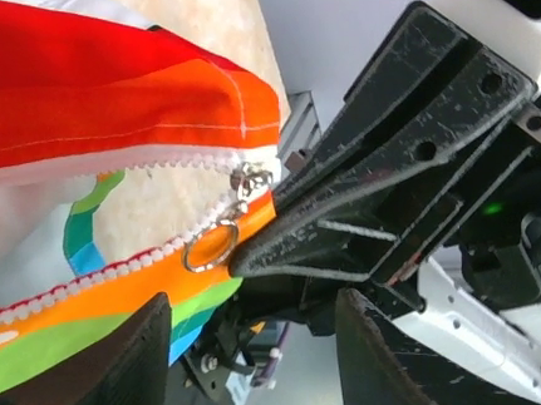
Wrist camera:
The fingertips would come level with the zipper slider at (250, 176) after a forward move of 4.3 centimetres.
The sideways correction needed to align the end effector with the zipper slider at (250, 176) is 0.2 centimetres left.
